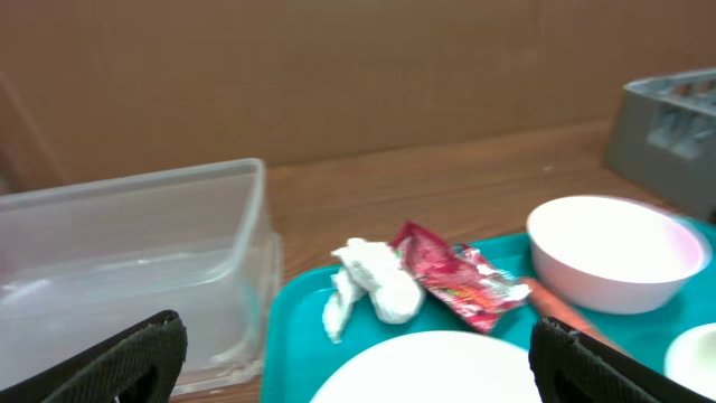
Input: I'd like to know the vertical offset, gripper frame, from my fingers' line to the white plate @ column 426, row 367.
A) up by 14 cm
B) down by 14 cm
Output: B
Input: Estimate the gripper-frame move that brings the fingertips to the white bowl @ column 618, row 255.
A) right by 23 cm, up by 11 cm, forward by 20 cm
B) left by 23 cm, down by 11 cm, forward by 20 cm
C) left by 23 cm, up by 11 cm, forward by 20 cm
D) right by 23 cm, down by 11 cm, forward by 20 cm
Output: D
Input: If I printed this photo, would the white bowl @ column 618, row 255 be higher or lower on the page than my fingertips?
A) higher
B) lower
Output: A
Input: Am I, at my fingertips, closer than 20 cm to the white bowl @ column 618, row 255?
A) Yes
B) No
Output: B
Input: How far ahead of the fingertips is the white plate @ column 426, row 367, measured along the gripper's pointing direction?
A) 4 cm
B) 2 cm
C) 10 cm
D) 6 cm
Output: C
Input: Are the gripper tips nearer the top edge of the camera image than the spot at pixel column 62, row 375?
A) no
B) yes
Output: B
